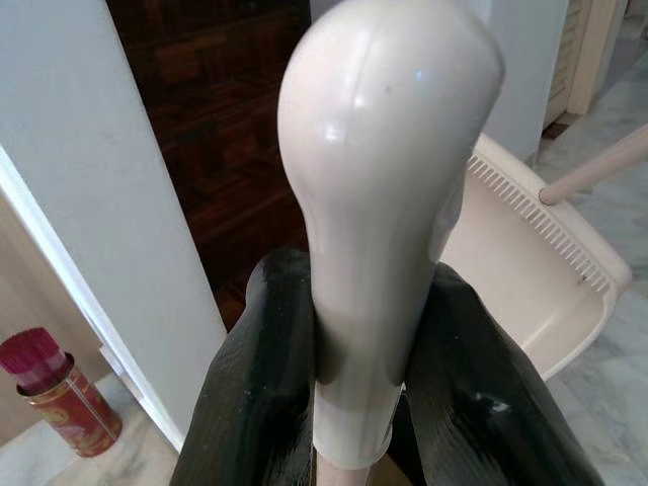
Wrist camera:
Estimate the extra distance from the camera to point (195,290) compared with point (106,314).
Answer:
~9.4 centimetres
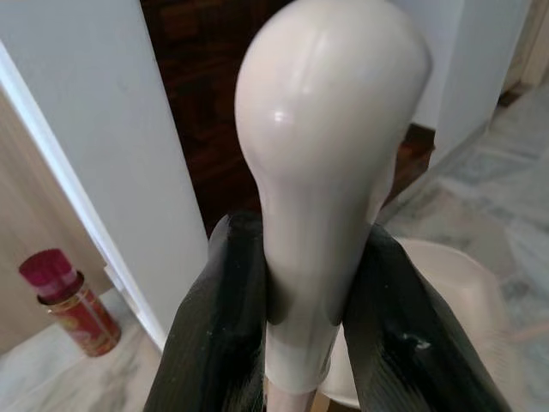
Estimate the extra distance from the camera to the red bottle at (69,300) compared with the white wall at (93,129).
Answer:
~38.8 centimetres
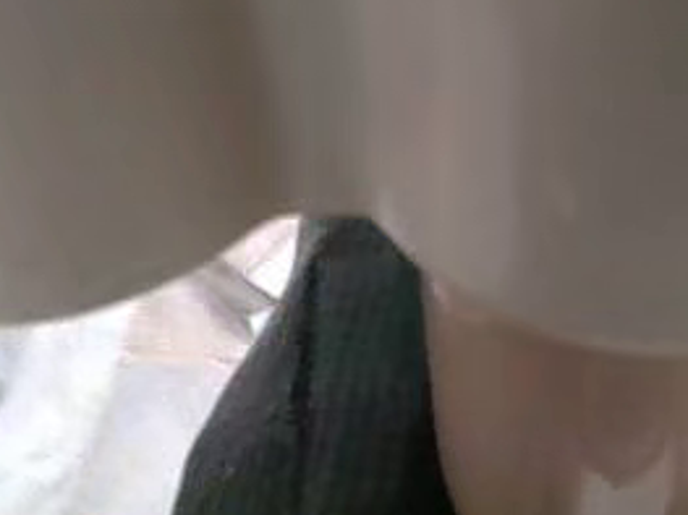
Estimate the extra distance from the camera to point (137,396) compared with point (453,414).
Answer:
~85.4 centimetres
